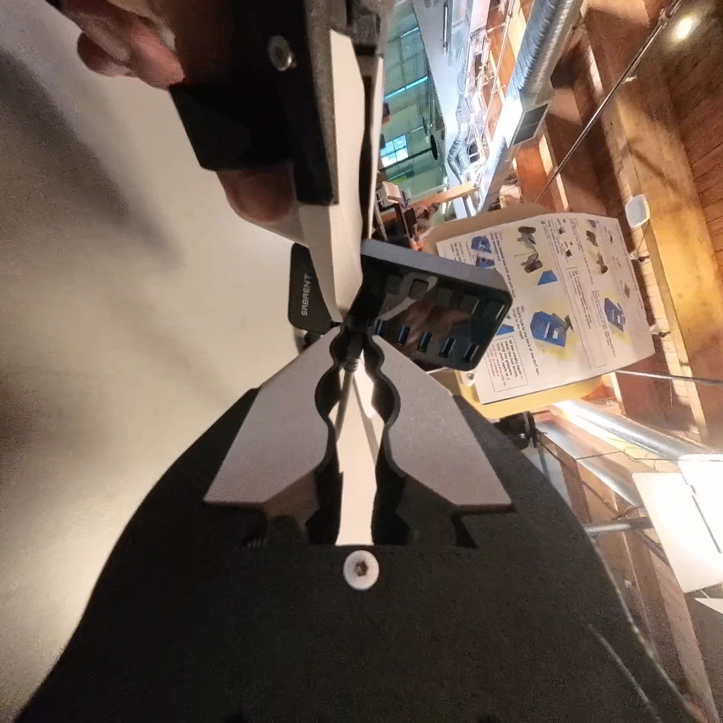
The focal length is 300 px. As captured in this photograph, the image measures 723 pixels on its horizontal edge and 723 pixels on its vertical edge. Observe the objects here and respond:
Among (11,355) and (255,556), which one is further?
(11,355)

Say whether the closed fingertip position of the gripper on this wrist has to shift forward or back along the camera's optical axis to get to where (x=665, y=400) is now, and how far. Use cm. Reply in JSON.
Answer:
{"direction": "forward", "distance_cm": 342.4}

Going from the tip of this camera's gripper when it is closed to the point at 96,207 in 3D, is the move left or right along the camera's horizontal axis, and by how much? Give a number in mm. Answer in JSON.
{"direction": "left", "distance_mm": 111}

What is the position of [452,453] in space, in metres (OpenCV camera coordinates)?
(0.023, 0.023, 0.077)

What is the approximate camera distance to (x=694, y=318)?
8.714 feet

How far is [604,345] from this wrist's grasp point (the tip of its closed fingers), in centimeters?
54.1

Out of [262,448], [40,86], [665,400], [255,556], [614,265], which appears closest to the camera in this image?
[255,556]

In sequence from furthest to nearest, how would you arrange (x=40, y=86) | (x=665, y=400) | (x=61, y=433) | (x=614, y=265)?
1. (x=665, y=400)
2. (x=614, y=265)
3. (x=40, y=86)
4. (x=61, y=433)

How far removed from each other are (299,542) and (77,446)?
3.64 inches

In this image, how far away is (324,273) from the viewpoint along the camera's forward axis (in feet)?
0.421

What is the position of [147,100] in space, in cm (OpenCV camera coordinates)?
(-12.3, -15.1, 17.5)

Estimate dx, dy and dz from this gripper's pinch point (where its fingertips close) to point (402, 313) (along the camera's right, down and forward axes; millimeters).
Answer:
(22, -11, 1)

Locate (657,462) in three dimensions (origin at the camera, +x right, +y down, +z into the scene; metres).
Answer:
(2.969, 1.011, 3.045)

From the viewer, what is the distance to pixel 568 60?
3.730 m

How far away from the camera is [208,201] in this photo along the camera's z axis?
20.6 cm

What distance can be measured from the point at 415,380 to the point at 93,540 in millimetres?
117

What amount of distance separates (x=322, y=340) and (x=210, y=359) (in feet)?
0.270

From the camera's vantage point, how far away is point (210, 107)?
0.293 ft

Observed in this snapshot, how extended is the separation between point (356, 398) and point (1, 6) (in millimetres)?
373

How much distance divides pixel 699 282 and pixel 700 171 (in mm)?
911

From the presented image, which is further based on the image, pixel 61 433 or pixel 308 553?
pixel 61 433

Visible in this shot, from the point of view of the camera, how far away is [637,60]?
216.4cm

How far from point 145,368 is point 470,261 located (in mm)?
500

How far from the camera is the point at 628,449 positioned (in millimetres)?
3435

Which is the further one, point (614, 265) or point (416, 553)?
point (614, 265)

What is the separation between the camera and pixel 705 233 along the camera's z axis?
2.600m

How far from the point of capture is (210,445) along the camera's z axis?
0.077 meters
